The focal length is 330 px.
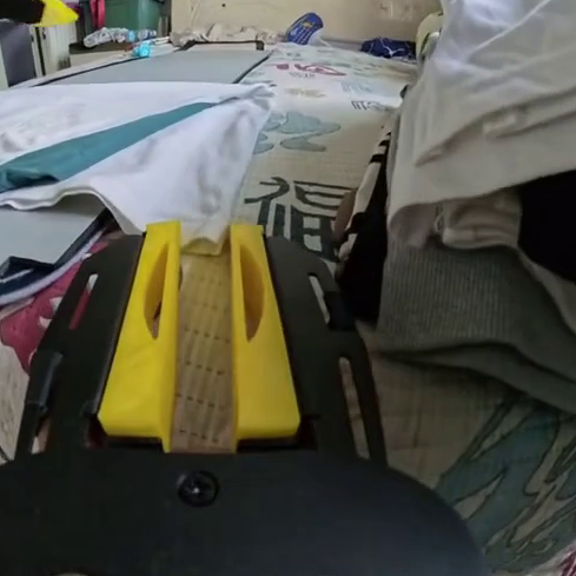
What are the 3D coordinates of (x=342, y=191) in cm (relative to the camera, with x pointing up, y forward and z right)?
(6.9, 24.2, 4.2)

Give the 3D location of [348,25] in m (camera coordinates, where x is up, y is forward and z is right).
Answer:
(1.712, 1.836, 0.518)

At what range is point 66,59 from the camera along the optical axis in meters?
1.712

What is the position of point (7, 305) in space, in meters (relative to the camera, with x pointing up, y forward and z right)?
(-0.015, 0.137, -0.147)

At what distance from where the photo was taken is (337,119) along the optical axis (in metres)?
0.385

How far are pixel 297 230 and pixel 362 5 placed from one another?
245.3 cm

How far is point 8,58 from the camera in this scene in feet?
5.815

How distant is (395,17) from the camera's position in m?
1.784

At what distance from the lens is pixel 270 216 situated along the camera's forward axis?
0.682ft

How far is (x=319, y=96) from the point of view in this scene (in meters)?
0.478

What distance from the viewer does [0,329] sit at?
5.33 inches

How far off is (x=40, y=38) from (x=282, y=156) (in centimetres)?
272.5

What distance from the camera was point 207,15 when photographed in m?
1.797

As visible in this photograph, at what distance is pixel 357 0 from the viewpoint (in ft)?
5.702
